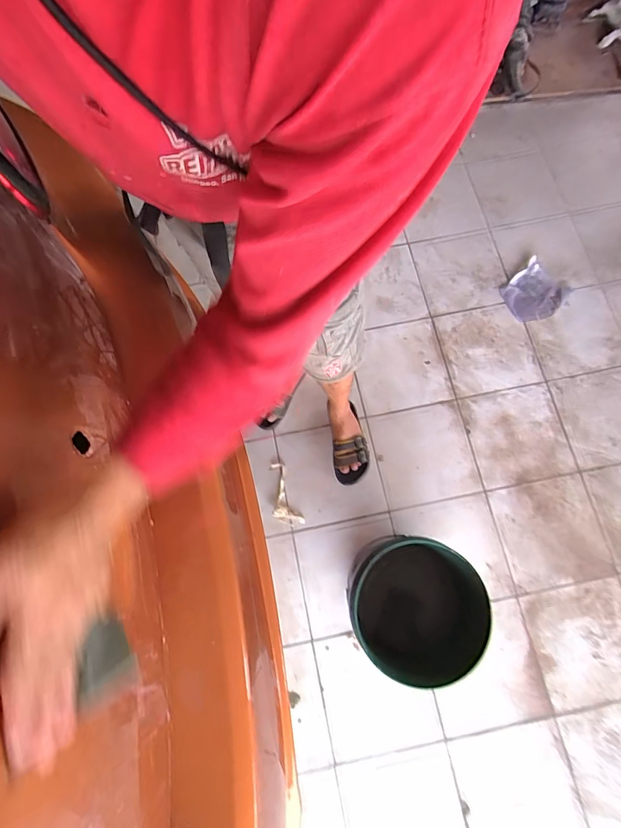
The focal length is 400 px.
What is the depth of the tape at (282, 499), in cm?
122.2
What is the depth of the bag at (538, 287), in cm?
138.2
